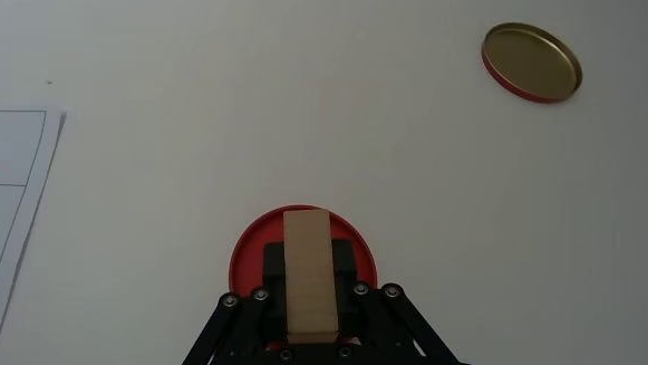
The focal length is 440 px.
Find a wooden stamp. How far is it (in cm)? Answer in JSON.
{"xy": [309, 259], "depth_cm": 15.3}
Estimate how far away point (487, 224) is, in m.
0.234
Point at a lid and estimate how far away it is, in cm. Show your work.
Position in the image: (531, 61)
Endpoints: (486, 33), (574, 92)
Size in pixels = sqrt((574 - 486)^2 + (92 - 33)^2) = 106 px
Real size: about 6.9 cm
Depth = focal length * real size / size in pixels = 440 * 6.9 / 106 = 28.6 cm
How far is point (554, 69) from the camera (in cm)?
29.5
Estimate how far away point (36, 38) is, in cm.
24.7
